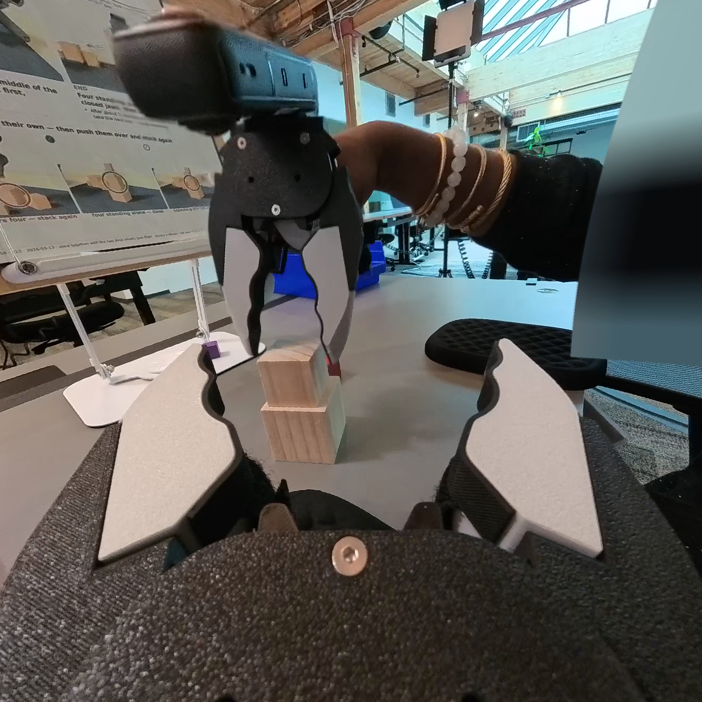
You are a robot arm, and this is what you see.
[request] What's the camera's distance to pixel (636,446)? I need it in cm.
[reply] 106 cm from the camera.
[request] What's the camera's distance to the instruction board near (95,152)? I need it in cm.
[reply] 31 cm from the camera.
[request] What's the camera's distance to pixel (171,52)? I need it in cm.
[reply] 9 cm from the camera.
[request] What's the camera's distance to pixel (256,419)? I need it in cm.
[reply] 29 cm from the camera.
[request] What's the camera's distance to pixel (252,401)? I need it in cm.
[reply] 32 cm from the camera.
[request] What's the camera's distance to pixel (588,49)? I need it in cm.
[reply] 459 cm from the camera.
